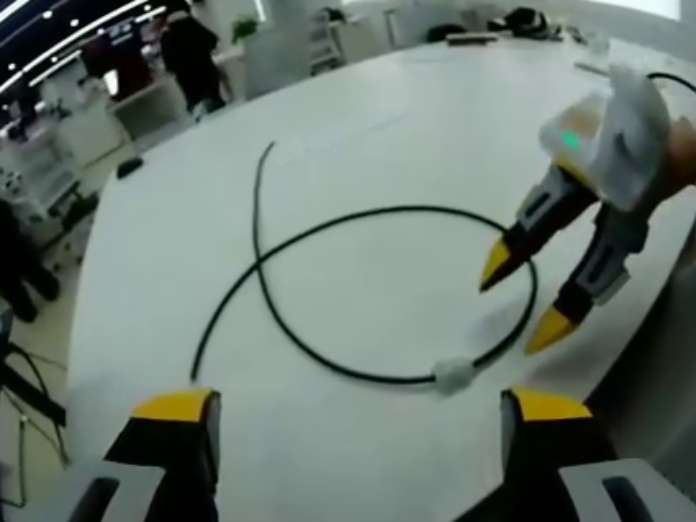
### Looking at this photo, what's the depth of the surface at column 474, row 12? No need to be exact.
The camera sees the surface at column 474, row 12 at a depth of 75 inches.

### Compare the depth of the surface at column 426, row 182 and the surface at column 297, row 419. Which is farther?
In terms of distance to the camera, between the surface at column 426, row 182 and the surface at column 297, row 419 the larger belongs to the surface at column 426, row 182.

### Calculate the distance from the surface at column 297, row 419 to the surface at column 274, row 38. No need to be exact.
distance from the surface at column 297, row 419 to the surface at column 274, row 38 is roughly 65 inches

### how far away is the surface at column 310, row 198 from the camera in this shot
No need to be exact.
In this image, the depth of the surface at column 310, row 198 is roughly 20 inches.

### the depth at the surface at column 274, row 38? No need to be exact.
The z-distance from the camera to the surface at column 274, row 38 is 54 inches.

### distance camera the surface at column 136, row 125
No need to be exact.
The distance from the camera to the surface at column 136, row 125 is 74 inches.

